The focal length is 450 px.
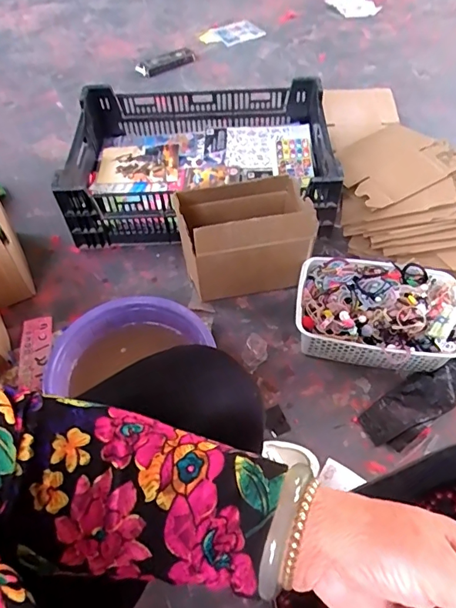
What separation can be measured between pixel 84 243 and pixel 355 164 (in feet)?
2.294

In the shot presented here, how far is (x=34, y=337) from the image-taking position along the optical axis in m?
0.951

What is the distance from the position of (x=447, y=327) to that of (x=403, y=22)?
1.405 m

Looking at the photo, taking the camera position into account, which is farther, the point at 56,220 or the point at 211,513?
the point at 56,220

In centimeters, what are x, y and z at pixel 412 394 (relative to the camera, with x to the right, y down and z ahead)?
(33.6, 16.4, 82.3)

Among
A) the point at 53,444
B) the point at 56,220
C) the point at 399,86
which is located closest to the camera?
the point at 53,444

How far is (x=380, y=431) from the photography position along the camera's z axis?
0.800 metres

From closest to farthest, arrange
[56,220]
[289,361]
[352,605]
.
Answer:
[352,605]
[289,361]
[56,220]

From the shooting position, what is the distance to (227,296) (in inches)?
38.11

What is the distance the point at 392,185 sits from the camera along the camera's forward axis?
1.015 meters

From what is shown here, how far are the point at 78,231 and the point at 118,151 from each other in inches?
11.21

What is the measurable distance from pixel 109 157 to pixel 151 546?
3.478 ft

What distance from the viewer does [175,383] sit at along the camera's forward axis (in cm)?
35.5

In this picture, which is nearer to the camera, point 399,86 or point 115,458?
point 115,458

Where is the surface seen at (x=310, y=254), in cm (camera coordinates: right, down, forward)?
(16.4, -9.9, 90.0)

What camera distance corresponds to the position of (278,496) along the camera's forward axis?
0.821 ft

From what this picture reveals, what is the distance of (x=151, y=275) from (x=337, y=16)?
143.2cm

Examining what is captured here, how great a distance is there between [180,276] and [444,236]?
1.846 feet

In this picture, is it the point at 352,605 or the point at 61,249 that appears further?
the point at 61,249

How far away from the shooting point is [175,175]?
1117 millimetres

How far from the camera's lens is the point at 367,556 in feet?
0.759

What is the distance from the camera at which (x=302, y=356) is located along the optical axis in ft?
2.944

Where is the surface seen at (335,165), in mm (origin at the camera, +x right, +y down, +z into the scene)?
(222, -286, 937)
